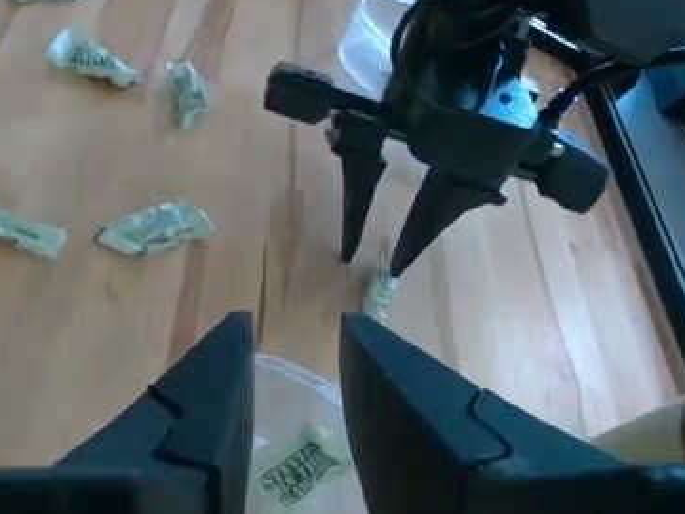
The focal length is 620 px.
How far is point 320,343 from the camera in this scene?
1.115 ft

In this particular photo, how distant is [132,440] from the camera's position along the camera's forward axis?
6.2 centimetres

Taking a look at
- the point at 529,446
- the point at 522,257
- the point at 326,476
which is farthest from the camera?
the point at 522,257

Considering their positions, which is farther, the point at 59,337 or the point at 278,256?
the point at 278,256

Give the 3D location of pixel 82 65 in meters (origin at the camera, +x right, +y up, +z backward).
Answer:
(-0.153, 0.113, -0.346)

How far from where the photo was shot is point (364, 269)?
0.388 meters

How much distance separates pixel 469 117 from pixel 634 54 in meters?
0.065

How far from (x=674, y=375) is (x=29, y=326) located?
18.09 inches

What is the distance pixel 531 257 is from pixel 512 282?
0.132 ft

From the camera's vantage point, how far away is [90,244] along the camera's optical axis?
293 mm

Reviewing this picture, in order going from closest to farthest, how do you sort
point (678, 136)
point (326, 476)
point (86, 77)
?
point (326, 476), point (86, 77), point (678, 136)

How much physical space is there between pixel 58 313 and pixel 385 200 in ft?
0.778

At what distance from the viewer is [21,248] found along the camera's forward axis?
0.271m

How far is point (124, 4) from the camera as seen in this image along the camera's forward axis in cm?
39.7

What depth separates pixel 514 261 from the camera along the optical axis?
0.476 metres

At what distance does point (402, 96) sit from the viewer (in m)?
0.317

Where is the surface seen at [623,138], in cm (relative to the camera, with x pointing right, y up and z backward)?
(27.5, 11.9, -65.7)

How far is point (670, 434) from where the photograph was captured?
10.67 inches

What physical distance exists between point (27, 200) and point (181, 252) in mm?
81

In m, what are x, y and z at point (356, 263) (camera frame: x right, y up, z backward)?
(0.007, -0.004, -0.387)

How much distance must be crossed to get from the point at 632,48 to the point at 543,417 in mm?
235

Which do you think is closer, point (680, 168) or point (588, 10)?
point (588, 10)

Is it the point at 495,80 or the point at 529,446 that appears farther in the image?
the point at 495,80
